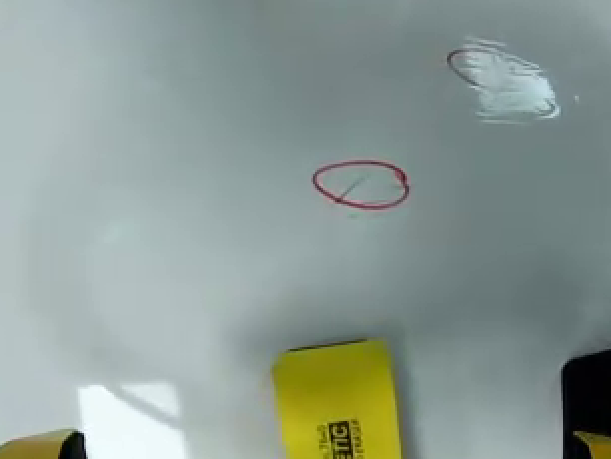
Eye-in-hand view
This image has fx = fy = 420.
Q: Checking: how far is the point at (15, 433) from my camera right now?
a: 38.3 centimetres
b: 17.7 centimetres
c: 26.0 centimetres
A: b
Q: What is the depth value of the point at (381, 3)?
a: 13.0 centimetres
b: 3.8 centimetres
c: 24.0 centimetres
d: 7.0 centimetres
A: c
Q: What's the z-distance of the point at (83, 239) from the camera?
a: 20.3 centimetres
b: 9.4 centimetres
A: a
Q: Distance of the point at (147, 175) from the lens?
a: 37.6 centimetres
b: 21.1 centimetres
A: b
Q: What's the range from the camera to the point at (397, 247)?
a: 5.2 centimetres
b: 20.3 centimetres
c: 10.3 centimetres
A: b
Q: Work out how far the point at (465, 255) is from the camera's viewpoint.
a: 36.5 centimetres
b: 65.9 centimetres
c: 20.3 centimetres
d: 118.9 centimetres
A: c
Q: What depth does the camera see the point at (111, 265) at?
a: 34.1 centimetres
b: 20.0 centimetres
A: b
